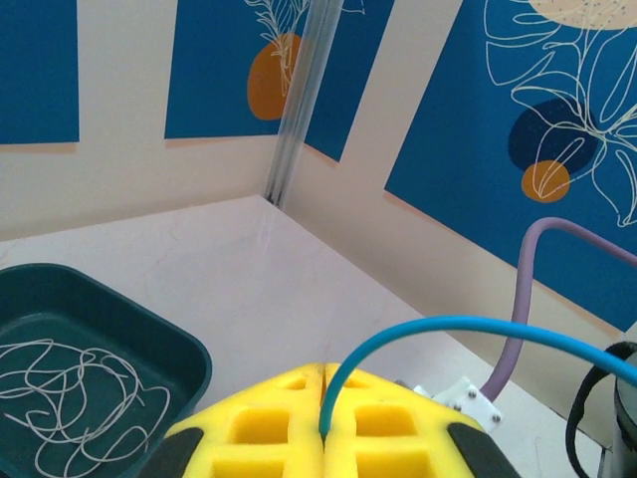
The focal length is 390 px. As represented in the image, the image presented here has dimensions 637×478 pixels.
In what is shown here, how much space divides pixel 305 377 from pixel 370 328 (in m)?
0.51

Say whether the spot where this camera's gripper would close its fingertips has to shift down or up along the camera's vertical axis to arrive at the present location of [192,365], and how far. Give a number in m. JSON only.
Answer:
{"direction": "down", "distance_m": 0.090}

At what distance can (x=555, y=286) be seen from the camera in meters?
0.57

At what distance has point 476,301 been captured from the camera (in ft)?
2.13

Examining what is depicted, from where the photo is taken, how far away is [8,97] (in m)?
0.44

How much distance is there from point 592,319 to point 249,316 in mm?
481

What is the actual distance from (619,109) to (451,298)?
1.174 ft

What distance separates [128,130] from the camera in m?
0.57

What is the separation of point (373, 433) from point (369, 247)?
0.69 meters

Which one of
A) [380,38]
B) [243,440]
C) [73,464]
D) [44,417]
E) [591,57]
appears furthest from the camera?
[380,38]

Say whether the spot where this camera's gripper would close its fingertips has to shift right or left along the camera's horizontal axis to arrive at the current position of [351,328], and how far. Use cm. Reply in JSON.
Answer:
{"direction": "right", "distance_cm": 4.6}

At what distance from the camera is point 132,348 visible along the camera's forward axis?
0.41 metres

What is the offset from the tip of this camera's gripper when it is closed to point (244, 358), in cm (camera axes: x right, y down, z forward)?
(-9.0, 10.8, 37.0)

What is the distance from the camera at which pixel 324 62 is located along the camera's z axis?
2.418 ft

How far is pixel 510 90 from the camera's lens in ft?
1.82

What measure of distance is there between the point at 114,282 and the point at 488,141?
1.850 ft

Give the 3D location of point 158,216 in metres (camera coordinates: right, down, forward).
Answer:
(-0.270, -0.037, 0.658)

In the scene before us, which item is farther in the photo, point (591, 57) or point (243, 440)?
point (591, 57)

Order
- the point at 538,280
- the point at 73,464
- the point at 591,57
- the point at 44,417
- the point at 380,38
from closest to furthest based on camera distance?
the point at 73,464
the point at 44,417
the point at 591,57
the point at 538,280
the point at 380,38

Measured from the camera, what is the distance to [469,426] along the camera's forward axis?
0.06 metres

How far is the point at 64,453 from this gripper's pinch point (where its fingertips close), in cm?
34.1

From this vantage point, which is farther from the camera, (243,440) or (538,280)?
(538,280)

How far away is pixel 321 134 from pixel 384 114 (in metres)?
0.14

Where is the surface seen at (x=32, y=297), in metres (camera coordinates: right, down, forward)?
(-0.304, 0.062, 0.410)

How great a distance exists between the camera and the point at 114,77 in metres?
0.52

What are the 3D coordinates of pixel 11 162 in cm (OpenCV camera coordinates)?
(-38.1, -9.4, 47.9)

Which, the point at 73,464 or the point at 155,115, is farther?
the point at 155,115
